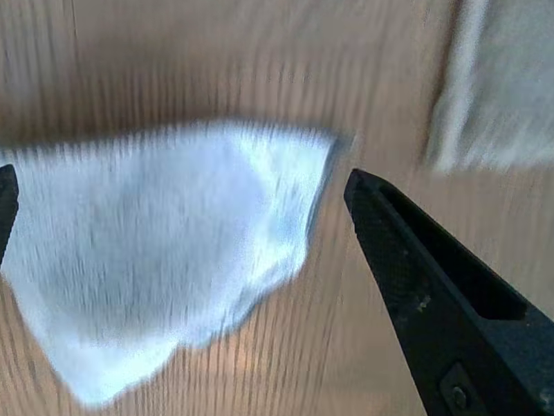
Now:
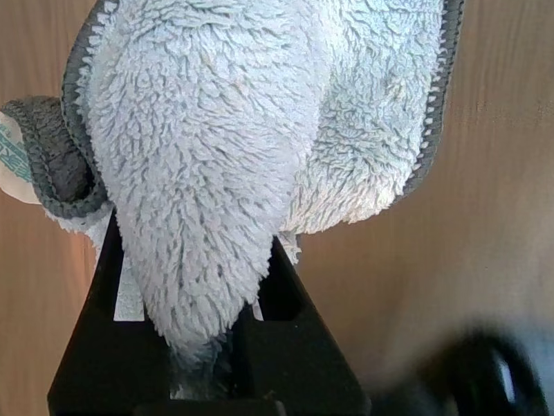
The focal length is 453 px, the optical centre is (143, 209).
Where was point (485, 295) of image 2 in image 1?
out of view
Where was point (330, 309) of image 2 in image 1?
out of view
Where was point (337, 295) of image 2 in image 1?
out of view
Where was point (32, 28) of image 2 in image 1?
out of view
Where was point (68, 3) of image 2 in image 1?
out of view
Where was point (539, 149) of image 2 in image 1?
out of view
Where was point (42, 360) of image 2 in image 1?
out of view
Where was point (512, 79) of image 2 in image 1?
out of view
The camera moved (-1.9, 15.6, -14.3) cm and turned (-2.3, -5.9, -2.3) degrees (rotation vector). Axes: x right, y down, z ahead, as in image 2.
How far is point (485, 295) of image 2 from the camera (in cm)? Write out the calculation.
In image 1: out of view, so can't triangulate
Depth by eye: about 48.4 cm
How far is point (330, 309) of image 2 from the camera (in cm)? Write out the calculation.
In image 1: out of view, so can't triangulate
Depth by eye: about 50.7 cm
